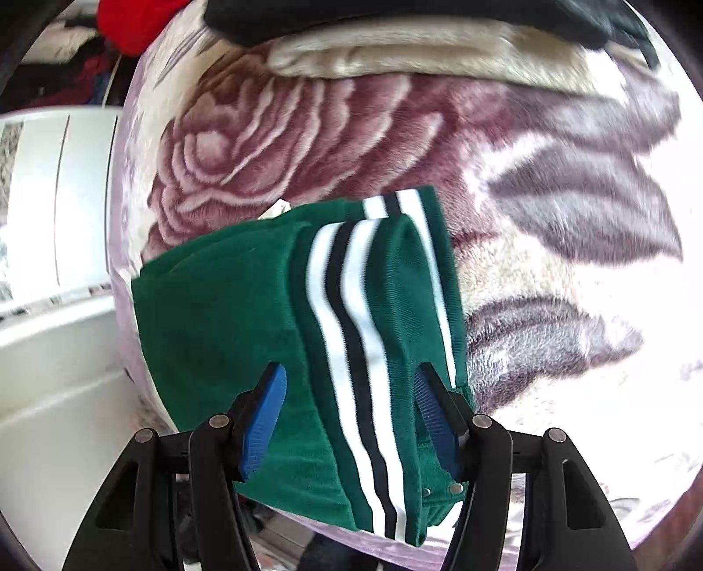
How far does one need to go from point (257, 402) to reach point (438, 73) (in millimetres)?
257

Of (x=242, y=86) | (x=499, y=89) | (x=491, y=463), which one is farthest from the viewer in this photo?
(x=242, y=86)

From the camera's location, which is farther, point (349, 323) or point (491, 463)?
point (349, 323)

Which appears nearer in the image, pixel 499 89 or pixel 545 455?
pixel 545 455

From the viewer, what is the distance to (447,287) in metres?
0.176

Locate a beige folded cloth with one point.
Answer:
(418, 57)

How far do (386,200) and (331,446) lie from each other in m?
0.175

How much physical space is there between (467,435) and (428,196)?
151 mm

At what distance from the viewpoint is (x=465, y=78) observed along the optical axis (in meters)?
0.155

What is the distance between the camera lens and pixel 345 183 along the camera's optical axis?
0.213 meters

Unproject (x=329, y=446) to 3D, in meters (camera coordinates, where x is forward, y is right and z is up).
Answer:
(0.174, -0.016, -0.107)

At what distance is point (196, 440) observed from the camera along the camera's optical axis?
63 mm

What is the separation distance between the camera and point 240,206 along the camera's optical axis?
25.8 centimetres

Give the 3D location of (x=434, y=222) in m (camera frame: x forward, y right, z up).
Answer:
(0.170, 0.054, 0.050)

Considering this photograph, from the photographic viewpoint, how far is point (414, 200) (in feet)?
0.562

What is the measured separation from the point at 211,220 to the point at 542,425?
0.401 m

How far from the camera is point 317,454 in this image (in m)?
0.177

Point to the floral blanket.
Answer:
(307,145)

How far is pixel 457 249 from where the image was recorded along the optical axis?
7.51 inches

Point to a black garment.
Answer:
(395,4)
